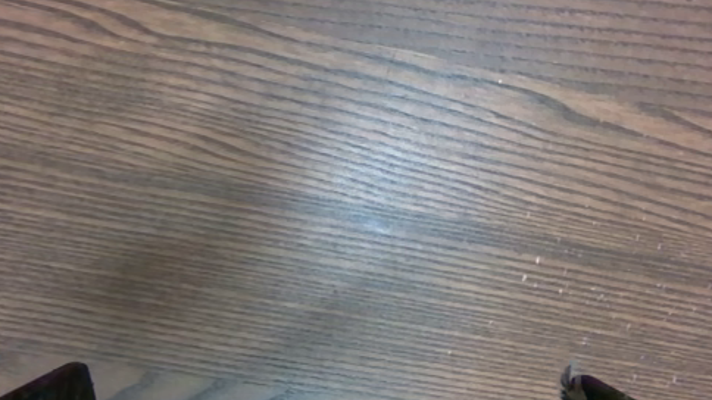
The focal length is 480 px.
Question: Report the depth value at the point at (492, 359). In centimetres, please. Round it.
Answer: approx. 23 centimetres

Question: depth from camera for the point at (456, 331)
In centimetres, please. Round it.
Answer: approx. 23 centimetres

Question: What's nearer the camera in this picture, the point at (75, 375) or the point at (431, 205)?
Answer: the point at (75, 375)

Question: Estimate depth: the point at (205, 369). In centimetres, please. Round it.
Answer: approx. 21 centimetres

Question: Please tell me the depth of the point at (493, 265) as seen from the camera. In centimetres, please. Round it.
Answer: approx. 23 centimetres

Question: How far away from the viewer does the point at (50, 159) sit (centimetres)? Round it.
Answer: approx. 20 centimetres

Question: In the actual world, the point at (431, 205) is how far from the point at (205, 369) (centimetres)? Round it.
Answer: approx. 13 centimetres

